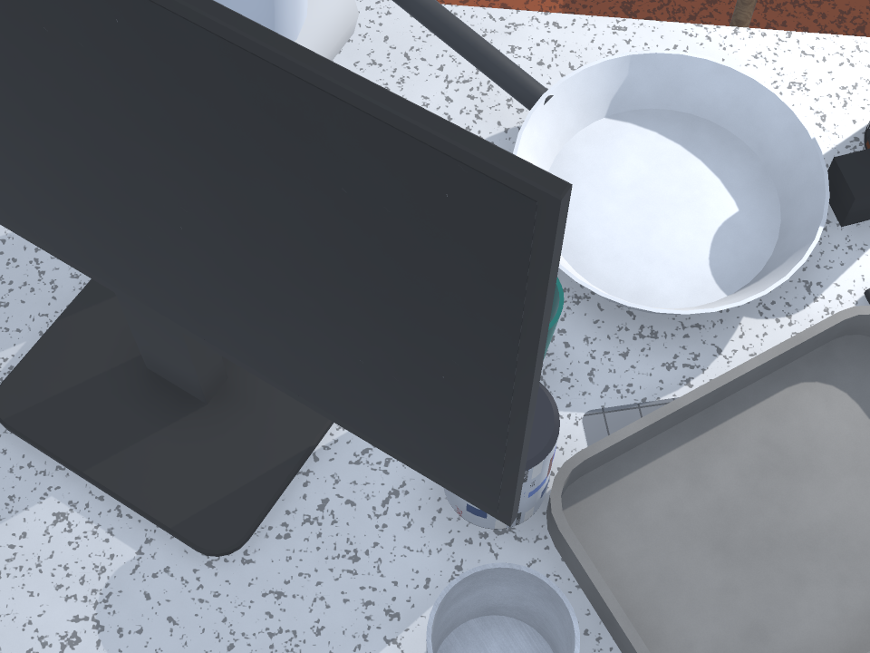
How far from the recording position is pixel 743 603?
0.90m

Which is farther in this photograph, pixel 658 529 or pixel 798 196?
pixel 798 196

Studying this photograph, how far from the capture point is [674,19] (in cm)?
222.8

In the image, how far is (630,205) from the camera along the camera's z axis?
1.05 metres

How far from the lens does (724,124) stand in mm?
1085

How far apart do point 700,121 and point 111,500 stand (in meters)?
0.55

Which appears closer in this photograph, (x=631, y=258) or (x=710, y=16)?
(x=631, y=258)

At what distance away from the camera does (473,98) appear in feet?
3.62

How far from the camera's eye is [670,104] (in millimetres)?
1093

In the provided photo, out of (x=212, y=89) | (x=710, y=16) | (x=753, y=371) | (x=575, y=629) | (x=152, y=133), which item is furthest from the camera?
(x=710, y=16)

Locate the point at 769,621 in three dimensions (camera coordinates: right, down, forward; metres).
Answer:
(0.224, 0.197, 0.898)

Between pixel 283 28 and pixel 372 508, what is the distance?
332 millimetres

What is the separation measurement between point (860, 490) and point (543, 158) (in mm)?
347

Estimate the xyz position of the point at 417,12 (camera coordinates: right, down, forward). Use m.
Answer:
(-0.014, -0.250, 1.068)

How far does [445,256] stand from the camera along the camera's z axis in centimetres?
55.3

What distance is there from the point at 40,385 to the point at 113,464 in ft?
0.28

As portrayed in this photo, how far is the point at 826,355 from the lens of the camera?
991mm

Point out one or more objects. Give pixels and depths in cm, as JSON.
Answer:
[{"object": "pan", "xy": [664, 171], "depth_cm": 106.6}]
